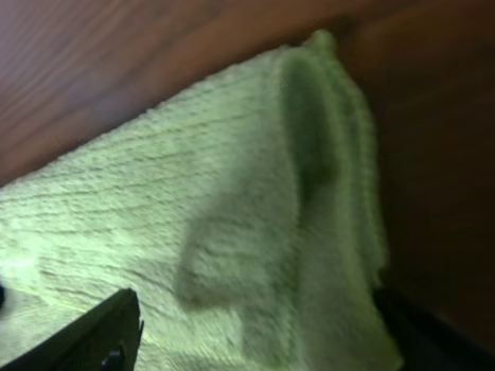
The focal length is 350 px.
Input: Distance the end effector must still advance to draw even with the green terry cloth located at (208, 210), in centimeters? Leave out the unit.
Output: 3.4
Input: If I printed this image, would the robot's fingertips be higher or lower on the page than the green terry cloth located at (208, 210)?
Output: lower
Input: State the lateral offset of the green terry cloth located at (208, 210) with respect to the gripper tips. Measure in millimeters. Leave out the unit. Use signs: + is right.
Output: -15
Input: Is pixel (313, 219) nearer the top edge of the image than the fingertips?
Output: yes
